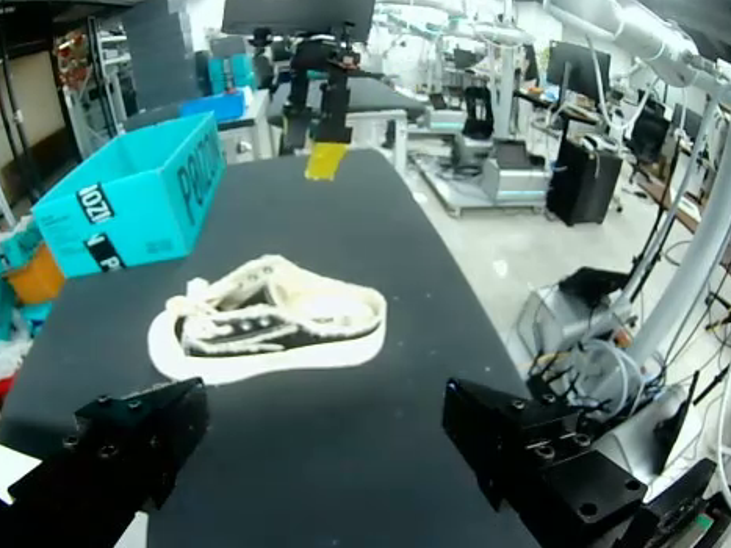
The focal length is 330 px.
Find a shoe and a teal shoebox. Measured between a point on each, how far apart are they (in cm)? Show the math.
Shoe: at (274, 315), depth ≈ 27.6 cm
Teal shoebox: at (132, 205), depth ≈ 43.6 cm
Offset across the image ≈ 28.3 cm
Depth offset = 43.6 − 27.6 = 16.0 cm
Total distance = √(offset across the image² + depth offset²) = √(28.3² + 16.0²) = 32.5 cm
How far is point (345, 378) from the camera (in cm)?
32.7
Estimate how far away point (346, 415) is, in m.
0.294
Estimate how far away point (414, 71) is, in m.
4.267
